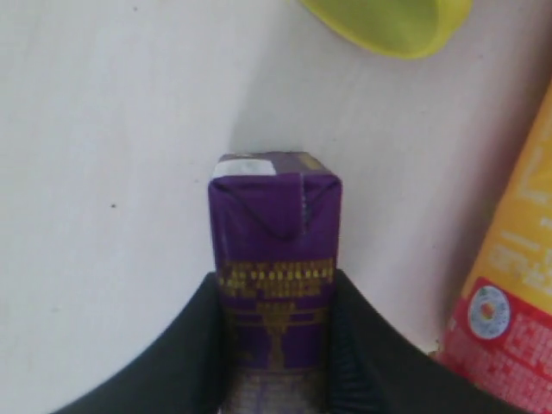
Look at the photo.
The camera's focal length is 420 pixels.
Question: Of the point at (464, 122) and the dark purple carton, which has the smaller depth? Don't guess: give "can't see it" if it isn't shown.
Answer: the dark purple carton

